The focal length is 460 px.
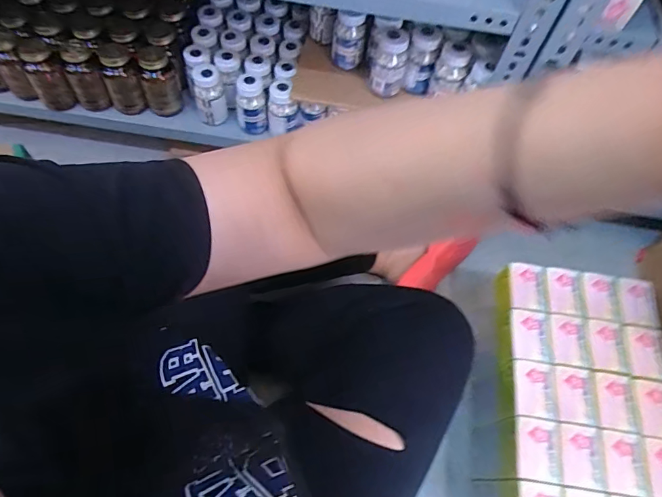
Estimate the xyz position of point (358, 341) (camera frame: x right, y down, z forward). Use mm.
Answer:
(34, 115, 564)

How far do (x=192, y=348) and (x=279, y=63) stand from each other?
59.9 cm

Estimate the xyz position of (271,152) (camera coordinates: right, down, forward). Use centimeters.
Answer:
(-3.6, -5.8, 27.8)

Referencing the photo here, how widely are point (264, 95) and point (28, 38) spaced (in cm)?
40.8

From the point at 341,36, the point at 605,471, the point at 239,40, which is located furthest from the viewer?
the point at 239,40

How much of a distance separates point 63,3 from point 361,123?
82.3cm

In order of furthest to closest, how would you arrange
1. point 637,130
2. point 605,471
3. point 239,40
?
point 239,40 > point 605,471 > point 637,130

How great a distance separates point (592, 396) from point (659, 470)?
0.342 ft

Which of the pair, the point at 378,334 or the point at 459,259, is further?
the point at 459,259

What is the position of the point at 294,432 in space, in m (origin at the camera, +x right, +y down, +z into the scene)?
(-0.046, 0.227, 0.566)

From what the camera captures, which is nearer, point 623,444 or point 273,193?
point 273,193

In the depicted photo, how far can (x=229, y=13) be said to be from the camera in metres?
0.806

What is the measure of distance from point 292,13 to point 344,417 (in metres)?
0.692

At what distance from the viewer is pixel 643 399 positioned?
1.929 ft

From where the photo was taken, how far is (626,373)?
603 millimetres

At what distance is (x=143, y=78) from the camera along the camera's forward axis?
0.750 meters

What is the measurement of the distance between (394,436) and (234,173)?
0.365 metres

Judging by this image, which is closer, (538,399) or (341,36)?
(538,399)

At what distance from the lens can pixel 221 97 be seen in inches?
30.36

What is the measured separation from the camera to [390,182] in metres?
0.220

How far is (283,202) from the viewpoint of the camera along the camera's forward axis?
27.0 cm

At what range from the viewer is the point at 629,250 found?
880mm

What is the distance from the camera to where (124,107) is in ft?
2.631
